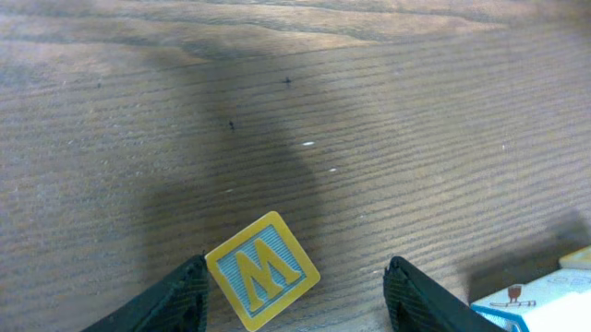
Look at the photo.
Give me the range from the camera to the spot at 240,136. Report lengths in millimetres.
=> 144 millimetres, roughly.
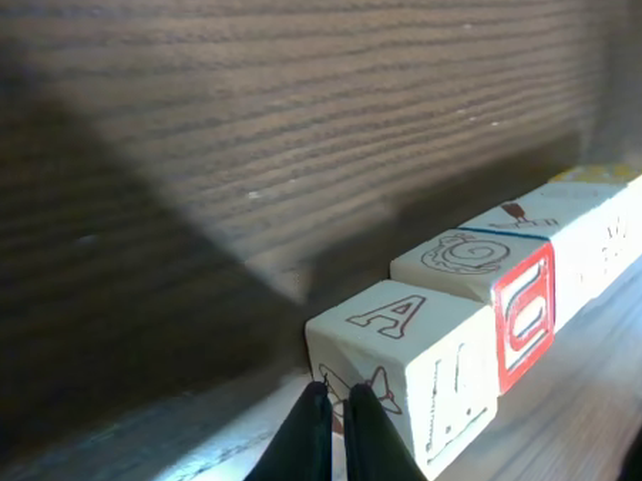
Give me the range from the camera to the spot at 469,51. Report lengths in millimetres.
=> 135 millimetres, roughly.
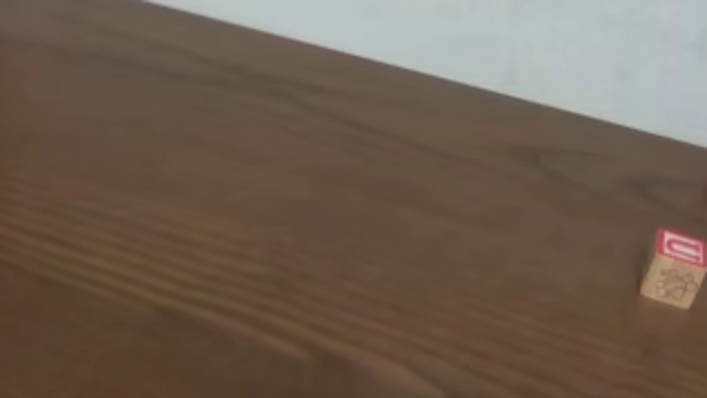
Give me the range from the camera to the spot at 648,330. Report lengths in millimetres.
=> 373 millimetres, roughly.
